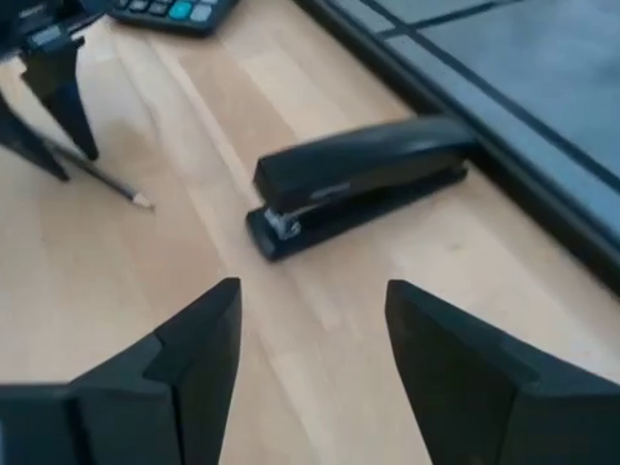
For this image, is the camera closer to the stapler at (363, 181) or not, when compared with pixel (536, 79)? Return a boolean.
true
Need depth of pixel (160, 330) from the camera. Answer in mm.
75 mm
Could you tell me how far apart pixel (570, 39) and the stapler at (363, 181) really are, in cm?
240.3 cm
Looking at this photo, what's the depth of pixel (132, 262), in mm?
241 mm
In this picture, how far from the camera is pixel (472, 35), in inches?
81.8 in
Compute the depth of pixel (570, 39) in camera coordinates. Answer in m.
2.094 m
